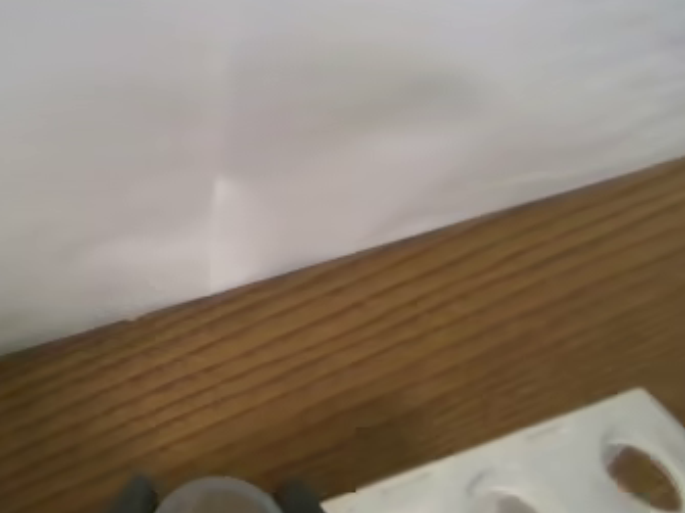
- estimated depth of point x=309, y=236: 11.2 in
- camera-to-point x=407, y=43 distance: 9.6 in
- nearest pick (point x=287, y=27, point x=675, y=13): point x=287, y=27
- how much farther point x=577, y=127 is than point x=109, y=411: 4.3 in
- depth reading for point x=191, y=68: 7.9 in
